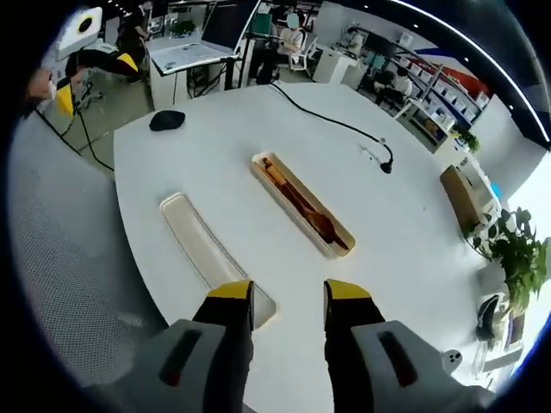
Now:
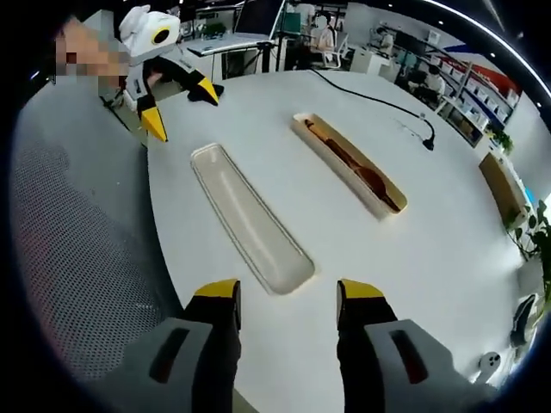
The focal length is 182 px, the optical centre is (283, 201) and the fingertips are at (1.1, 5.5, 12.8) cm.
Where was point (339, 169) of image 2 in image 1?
[293, 216]
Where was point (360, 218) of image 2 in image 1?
[312, 260]
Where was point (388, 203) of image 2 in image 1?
[339, 243]
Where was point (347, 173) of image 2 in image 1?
[299, 220]
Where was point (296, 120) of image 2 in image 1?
[255, 162]
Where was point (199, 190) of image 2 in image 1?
[172, 243]
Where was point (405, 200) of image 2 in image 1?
[354, 240]
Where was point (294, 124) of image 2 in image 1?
[253, 166]
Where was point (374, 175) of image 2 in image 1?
[325, 219]
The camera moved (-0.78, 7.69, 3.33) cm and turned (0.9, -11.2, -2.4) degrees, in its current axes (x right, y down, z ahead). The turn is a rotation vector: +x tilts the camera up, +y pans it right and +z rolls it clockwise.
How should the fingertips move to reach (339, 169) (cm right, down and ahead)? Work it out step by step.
Match in image 1: (293, 216)
Lens distortion: small
Corrected for the turn = (293, 216) rotated by (-0.9, 11.2, 2.4) degrees = (329, 221)
Shift in y = 221 - 169 = 52 px
Pixels from centre = 221 - 201 = 20 px
Depth = (focal length * move down - pixels from centre * move ahead) / shift = (182 * 7.69 - 20 * 3.33) / 52 = (1399.58 - 66.6) / 52 = 1332.98 / 52 = 25.6 cm
Right of the camera: about 8.2 cm
Down from the camera: about -4.6 cm
Offset = (right, down, depth) - fingertips = (8.2, -4.6, 25.6) - (1.1, 5.5, 12.8) = (7.1, -10.1, 12.8) cm
Between the fingers? no
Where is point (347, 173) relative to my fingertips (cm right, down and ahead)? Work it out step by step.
Match in image 1: (299, 220)
Lens distortion: small
Corrected for the turn = (299, 220) rotated by (-0.9, 11.2, 2.4) degrees = (335, 225)
Shift in y = 225 - 173 = 52 px
Pixels from centre = 225 - 201 = 24 px
Depth = (focal length * move down - pixels from centre * move ahead) / shift = (182 * 7.69 - 24 * 3.33) / 52 = (1399.58 - 79.92) / 52 = 1319.66 / 52 = 25.4 cm
Right of the camera: about 9.4 cm
Down from the camera: about -4.1 cm
Offset = (right, down, depth) - fingertips = (9.4, -4.1, 25.4) - (1.1, 5.5, 12.8) = (8.3, -9.6, 12.6) cm
Between the fingers? no
